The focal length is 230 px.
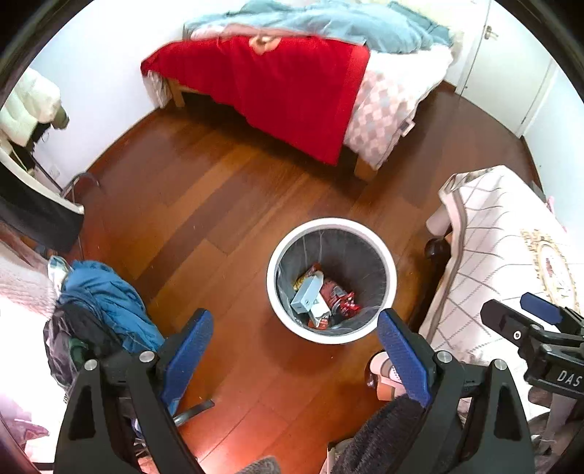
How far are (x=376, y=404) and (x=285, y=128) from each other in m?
0.97

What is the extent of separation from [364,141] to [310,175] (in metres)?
0.29

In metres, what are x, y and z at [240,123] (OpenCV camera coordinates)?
(-0.283, -0.649, 1.016)

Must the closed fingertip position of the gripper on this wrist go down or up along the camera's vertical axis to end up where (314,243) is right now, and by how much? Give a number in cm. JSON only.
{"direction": "up", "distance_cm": 4.3}

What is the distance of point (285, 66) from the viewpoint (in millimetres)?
550

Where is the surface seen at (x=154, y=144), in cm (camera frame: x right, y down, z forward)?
(-79.6, -58.9, 99.1)

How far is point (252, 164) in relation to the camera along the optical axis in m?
0.88

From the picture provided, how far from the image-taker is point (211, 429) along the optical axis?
465 mm

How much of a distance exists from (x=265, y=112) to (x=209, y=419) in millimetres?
1069

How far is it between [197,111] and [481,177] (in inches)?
56.81

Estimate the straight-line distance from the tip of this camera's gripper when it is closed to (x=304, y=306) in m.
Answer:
0.39

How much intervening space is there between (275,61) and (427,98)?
1.44m

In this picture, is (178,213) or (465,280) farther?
(178,213)

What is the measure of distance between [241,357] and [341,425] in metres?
0.36

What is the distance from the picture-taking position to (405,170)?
86.9 cm

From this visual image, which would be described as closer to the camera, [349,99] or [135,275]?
[349,99]

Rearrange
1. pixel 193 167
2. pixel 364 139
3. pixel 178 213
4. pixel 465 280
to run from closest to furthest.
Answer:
pixel 465 280 → pixel 364 139 → pixel 178 213 → pixel 193 167

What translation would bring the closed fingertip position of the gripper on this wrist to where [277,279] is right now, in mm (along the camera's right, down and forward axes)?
(-32, 25, 284)

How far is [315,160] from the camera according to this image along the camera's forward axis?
879 millimetres

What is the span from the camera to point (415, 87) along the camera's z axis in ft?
1.38

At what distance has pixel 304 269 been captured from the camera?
58.4cm

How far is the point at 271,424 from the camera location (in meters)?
0.48

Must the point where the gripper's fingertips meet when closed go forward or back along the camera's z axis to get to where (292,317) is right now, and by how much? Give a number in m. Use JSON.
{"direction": "forward", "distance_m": 0.257}

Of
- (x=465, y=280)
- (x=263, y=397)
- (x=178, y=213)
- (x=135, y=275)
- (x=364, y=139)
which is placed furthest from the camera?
(x=178, y=213)

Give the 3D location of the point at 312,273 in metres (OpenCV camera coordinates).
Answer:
(0.047, 0.069, 0.591)

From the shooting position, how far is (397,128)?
50.8 centimetres
